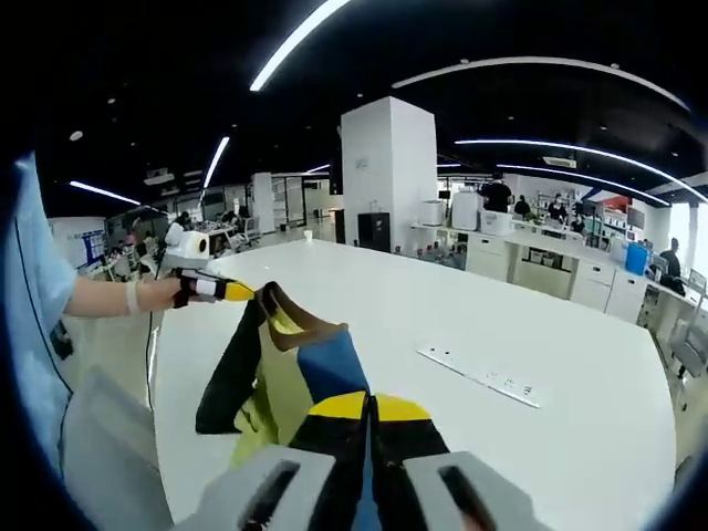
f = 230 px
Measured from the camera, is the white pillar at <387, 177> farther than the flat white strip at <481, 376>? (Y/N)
Y.
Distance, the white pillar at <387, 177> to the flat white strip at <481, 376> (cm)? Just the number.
266
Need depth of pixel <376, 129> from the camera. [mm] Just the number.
2512
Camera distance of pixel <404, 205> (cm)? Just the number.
274
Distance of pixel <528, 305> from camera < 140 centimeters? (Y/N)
Y.
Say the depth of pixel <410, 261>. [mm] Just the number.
1115
